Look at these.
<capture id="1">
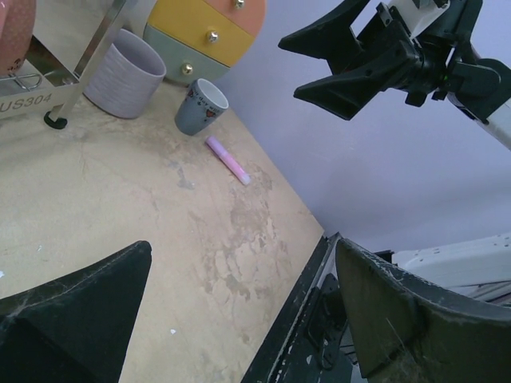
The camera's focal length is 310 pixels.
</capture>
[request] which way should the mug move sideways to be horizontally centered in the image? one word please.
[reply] Right
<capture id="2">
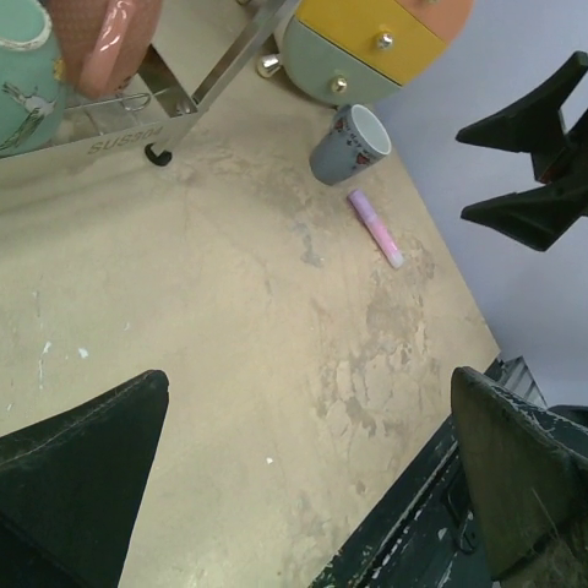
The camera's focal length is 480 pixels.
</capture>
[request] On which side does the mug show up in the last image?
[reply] Left
